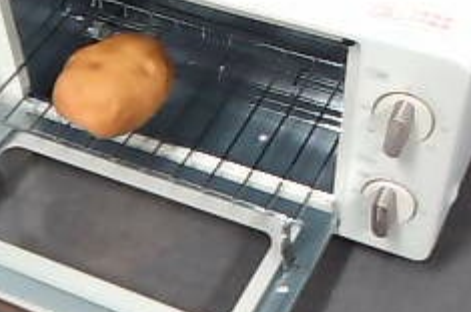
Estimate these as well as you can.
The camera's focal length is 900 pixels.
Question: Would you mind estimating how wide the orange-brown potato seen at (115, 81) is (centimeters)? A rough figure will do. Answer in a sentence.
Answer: From the image, the width of the orange-brown potato seen at (115, 81) is estimated at 7 cm.

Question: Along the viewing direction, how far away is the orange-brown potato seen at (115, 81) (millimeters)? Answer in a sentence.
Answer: The range from the camera to the orange-brown potato seen at (115, 81) is 591 mm.

